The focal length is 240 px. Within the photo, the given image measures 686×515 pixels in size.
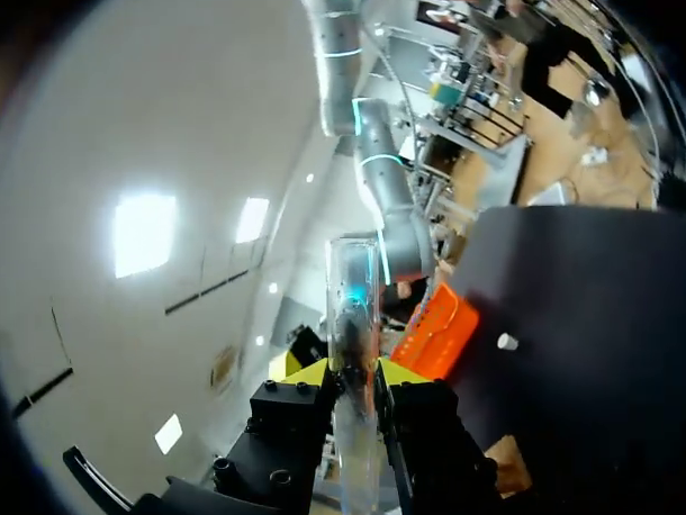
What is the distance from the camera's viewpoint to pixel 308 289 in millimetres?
5724

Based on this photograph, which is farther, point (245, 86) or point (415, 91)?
point (415, 91)

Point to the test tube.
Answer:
(354, 295)

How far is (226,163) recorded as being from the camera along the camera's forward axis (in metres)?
2.11

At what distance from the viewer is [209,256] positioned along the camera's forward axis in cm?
245.8

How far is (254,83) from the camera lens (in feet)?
5.99

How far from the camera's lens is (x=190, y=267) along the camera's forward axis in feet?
7.09

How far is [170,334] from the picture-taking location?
2.03m

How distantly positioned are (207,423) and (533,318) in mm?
5309

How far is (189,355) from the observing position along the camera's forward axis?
249.3 centimetres

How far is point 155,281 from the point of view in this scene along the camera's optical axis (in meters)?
1.67

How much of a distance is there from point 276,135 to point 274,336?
5.06m

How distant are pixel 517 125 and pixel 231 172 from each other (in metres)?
3.00

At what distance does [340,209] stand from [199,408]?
16.354 feet

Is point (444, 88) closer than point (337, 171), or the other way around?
point (444, 88)

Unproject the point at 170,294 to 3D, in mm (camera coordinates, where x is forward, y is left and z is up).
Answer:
(1930, 1746, -338)

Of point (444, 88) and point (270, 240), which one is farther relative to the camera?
point (270, 240)

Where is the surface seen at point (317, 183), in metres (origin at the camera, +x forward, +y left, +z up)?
(5.045, 0.557, 1.615)
